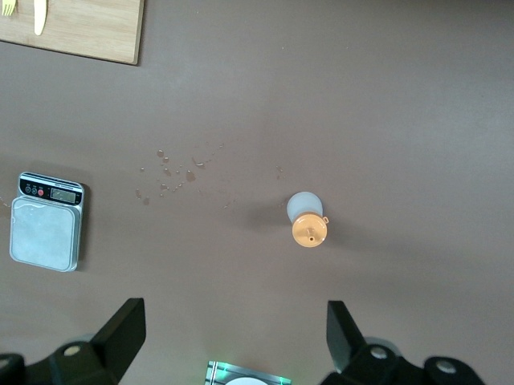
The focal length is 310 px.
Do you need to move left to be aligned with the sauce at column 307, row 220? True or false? False
